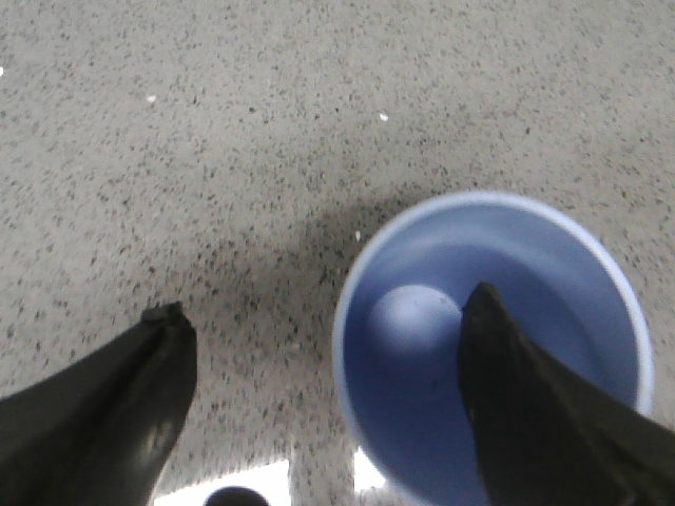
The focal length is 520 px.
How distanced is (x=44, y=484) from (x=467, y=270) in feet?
0.501

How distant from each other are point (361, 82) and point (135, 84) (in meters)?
0.110

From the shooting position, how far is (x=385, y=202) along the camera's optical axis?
243 millimetres

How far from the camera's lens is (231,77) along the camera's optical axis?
0.840 ft

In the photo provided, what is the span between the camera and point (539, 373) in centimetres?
8.3

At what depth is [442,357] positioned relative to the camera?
22.7 cm

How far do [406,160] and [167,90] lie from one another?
12.2 centimetres

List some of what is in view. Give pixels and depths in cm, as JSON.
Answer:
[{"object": "blue tumbler", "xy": [421, 347], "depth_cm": 22.8}]

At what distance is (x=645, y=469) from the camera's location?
0.207 feet

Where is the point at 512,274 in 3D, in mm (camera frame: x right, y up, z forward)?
(56, -14, 166)

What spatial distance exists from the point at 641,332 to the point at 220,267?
0.168 m

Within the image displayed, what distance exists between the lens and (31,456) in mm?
62

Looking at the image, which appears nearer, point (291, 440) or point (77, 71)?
point (291, 440)

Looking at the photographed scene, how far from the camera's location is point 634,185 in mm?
247

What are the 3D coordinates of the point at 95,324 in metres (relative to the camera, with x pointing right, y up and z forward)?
(-0.107, -0.042, 0.229)

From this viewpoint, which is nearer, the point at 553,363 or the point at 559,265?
the point at 553,363

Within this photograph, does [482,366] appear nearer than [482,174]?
Yes

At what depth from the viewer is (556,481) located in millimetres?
76
